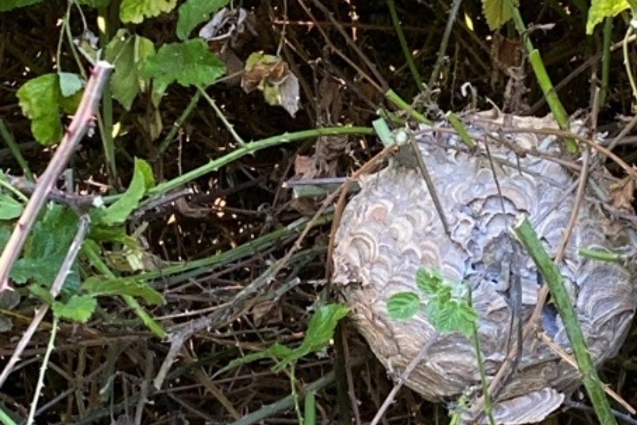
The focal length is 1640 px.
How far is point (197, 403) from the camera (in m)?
1.620
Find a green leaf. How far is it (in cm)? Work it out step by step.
Location: (48, 248)
Edge pixels: (35, 282), (65, 206)
Apparent span = √((65 - 35)² + (282 - 206)²) = 82 px
Real span ≈ 5.5 cm
Depth = focal length · real span / apparent span = 1640 · 5.5 / 82 = 110.0 cm
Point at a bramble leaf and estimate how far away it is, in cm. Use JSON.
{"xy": [209, 3], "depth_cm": 127.0}
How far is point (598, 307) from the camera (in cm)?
127.9
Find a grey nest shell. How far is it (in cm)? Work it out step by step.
Location: (480, 261)
Edge pixels: (365, 177), (612, 354)
Apparent span = √((612 - 365)² + (354 - 177)²) = 304 px
Real span ≈ 23.6 cm
Depth = focal length · real span / apparent span = 1640 · 23.6 / 304 = 127.3 cm
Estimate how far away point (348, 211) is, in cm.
131.6
